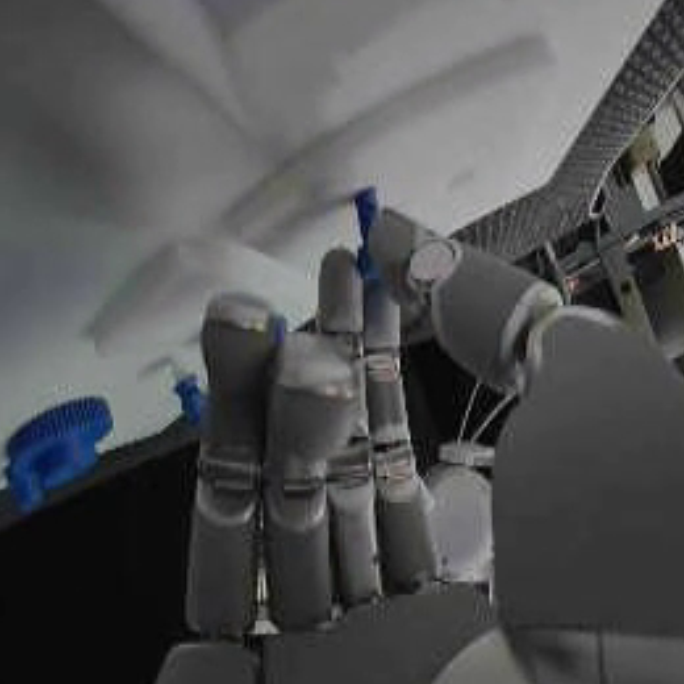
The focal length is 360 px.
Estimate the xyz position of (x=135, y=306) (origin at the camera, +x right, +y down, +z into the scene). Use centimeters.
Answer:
(-7.9, -1.2, 12.6)

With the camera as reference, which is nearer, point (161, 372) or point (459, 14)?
point (459, 14)

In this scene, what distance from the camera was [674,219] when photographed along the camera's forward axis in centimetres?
81.9

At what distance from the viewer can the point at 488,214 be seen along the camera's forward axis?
25.3 cm

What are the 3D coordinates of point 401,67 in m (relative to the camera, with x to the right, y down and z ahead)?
(0.012, -0.057, 0.081)

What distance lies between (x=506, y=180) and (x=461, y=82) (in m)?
0.117

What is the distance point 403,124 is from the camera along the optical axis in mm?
102

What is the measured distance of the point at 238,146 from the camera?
86 mm

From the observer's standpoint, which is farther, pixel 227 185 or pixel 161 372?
pixel 161 372

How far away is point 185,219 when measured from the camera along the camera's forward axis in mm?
101

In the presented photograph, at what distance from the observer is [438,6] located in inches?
2.58

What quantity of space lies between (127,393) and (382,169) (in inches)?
7.00

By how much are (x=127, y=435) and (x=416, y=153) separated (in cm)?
29.2

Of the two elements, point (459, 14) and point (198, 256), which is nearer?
point (459, 14)

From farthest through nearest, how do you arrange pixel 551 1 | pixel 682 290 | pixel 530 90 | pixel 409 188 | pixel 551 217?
pixel 682 290, pixel 551 217, pixel 409 188, pixel 530 90, pixel 551 1

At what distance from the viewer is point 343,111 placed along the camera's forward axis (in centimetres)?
9.0

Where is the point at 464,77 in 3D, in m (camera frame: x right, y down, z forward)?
(0.032, -0.065, 0.091)

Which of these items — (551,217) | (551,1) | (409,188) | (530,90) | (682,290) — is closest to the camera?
(551,1)

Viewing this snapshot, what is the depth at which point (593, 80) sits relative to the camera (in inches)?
4.33

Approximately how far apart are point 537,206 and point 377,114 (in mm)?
262

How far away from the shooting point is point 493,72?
9.2cm

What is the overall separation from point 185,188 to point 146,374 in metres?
0.132

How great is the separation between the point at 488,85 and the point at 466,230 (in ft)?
0.571
